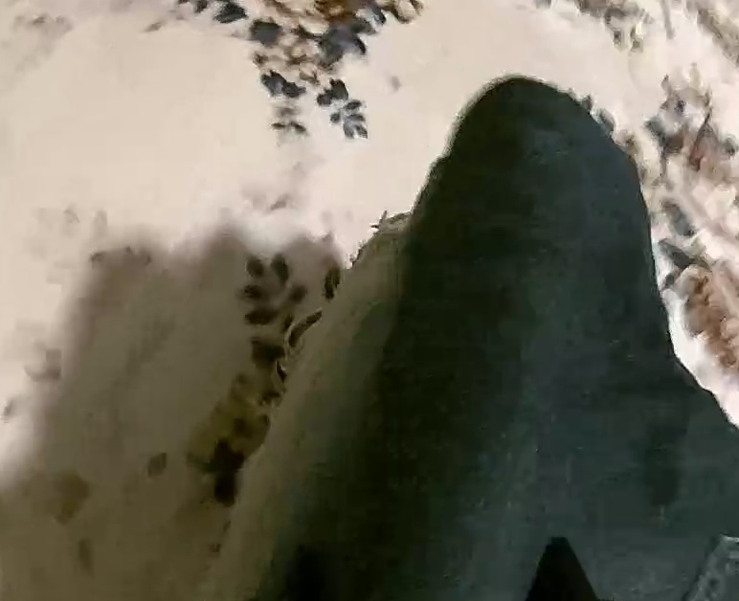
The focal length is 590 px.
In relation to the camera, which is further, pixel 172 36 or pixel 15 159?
pixel 172 36

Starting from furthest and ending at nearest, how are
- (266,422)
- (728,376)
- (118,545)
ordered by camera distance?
(728,376)
(266,422)
(118,545)

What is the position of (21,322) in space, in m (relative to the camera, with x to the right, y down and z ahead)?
(-0.169, 0.004, 0.252)

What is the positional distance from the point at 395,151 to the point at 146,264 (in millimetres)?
174

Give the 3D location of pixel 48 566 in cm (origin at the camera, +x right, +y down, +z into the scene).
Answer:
(-15.2, 11.5, 22.4)

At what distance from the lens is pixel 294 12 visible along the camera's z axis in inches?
14.92

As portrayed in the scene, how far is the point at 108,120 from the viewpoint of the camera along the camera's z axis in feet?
0.985

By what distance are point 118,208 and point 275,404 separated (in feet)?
0.436

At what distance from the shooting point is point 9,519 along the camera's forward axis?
223 millimetres

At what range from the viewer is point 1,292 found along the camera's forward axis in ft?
0.825

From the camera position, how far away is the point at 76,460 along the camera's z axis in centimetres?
24.5

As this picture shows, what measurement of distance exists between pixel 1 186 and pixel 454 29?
0.352 meters

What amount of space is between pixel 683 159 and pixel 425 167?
1.133 ft

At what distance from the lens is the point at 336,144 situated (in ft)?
1.174

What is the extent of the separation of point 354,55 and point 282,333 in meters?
0.207

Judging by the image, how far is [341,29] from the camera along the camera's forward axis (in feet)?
1.284

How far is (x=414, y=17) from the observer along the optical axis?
0.429 metres

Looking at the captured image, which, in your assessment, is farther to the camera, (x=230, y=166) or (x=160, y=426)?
(x=230, y=166)

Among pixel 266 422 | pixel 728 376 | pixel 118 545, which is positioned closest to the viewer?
pixel 118 545

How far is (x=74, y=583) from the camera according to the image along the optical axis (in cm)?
22.6

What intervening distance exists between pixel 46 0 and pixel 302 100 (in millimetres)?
188

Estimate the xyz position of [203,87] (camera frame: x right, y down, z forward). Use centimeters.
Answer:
(-10.0, -13.0, 33.1)
